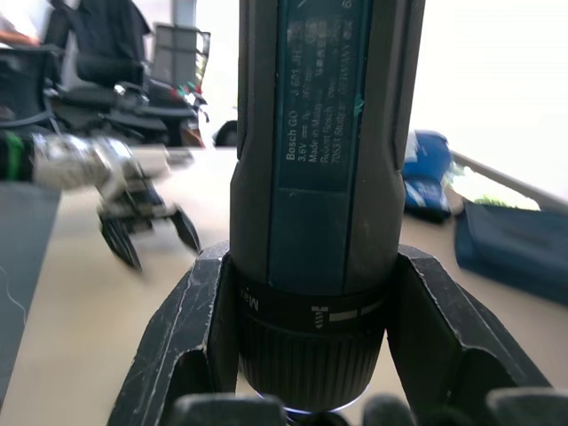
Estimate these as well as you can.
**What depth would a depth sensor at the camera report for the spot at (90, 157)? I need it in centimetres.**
around 39.6 cm

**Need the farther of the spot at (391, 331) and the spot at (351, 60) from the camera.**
the spot at (391, 331)

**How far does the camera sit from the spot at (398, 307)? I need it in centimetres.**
around 7.9 cm

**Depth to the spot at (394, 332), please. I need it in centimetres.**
around 8.1 cm

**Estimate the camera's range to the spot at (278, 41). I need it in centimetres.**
around 6.0 cm

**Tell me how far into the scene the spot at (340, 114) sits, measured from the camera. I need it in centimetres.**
around 6.2 cm

